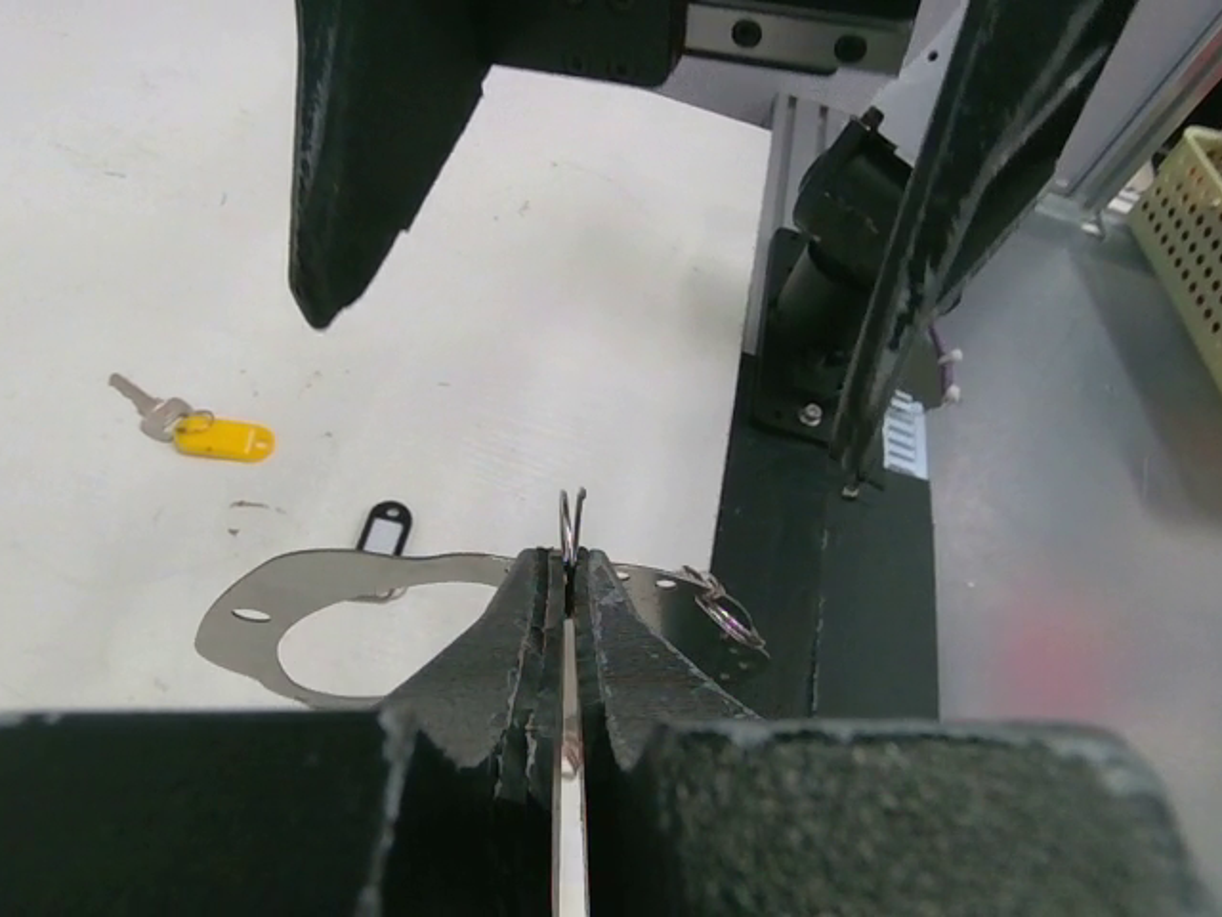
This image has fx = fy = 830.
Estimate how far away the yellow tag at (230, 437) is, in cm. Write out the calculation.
Actual size ≈ 4.8 cm
Opposite edges: (176, 431), (273, 443)
Size in the image = √((273 − 176)² + (443 − 431)²) = 98 px
Distance = focal length × actual size / size in the image = 830 × 4.8 / 98 = 40.7 cm
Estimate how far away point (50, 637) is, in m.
0.35
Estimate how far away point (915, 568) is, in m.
0.47
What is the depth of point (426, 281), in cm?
52.0
